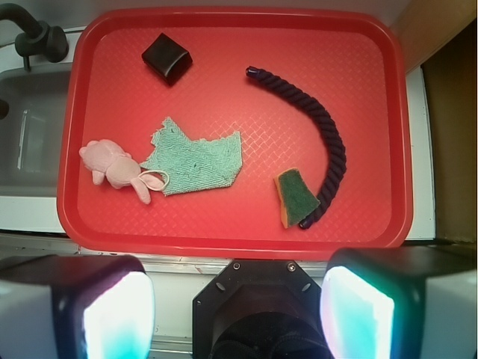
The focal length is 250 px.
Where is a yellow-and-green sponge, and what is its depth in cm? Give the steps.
Location: (295, 196)
Edge pixels: (277, 177), (304, 218)
Size in pixels = √((304 − 277)² + (218 − 177)²) = 49 px
Actual size ≈ 5.4 cm
Distance = focal length × actual size / size in pixels = 250 × 5.4 / 49 = 27.6 cm
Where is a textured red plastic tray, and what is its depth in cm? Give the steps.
Location: (225, 225)
Edge pixels: (65, 127), (409, 138)
Size in pixels = √((409 − 65)² + (138 − 127)²) = 344 px
Actual size ≈ 41.1 cm
Distance = focal length × actual size / size in pixels = 250 × 41.1 / 344 = 29.9 cm
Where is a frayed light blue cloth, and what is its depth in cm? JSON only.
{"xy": [198, 158], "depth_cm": 28.6}
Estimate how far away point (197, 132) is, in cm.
29.6
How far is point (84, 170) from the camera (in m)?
0.297
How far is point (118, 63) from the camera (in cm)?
30.9
